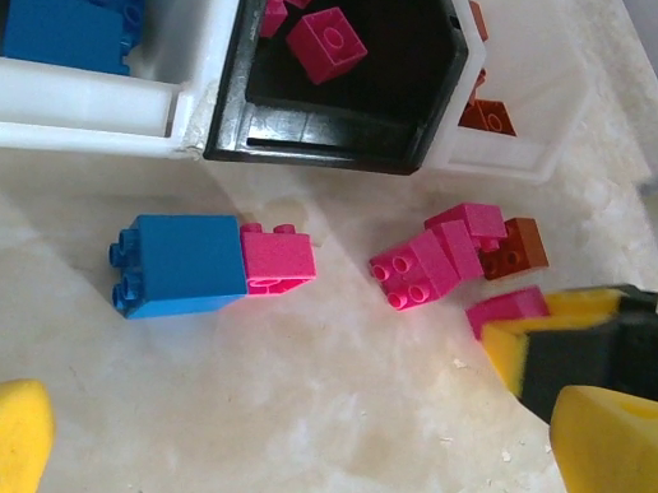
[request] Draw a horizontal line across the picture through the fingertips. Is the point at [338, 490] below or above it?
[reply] Below
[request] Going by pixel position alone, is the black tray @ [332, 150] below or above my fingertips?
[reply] Above
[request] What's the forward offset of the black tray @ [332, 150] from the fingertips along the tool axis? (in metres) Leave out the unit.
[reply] 0.16
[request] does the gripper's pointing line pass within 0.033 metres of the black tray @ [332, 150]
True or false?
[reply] True
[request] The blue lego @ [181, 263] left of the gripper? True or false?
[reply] True
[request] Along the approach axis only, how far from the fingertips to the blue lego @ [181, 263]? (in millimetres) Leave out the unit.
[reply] 84
